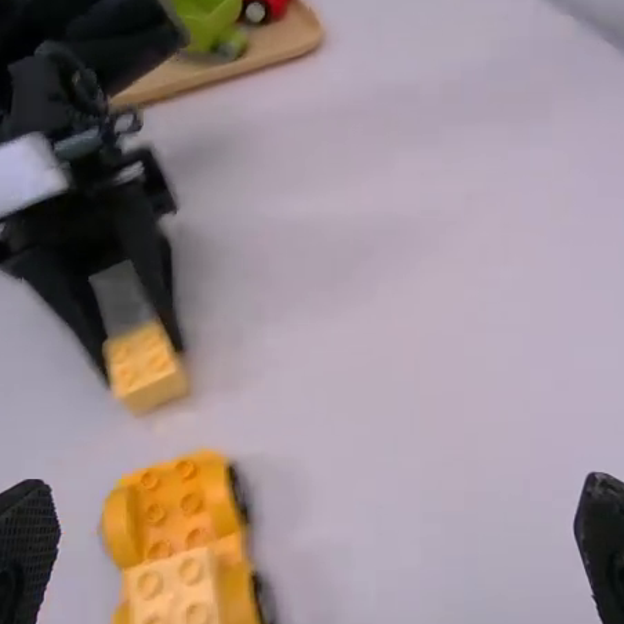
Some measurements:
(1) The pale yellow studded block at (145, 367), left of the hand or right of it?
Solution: left
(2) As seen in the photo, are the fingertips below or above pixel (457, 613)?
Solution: above
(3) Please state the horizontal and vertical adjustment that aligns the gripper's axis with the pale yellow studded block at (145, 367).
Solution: 3.3 inches to the left; 2.9 inches down
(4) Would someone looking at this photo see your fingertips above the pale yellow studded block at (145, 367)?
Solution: no
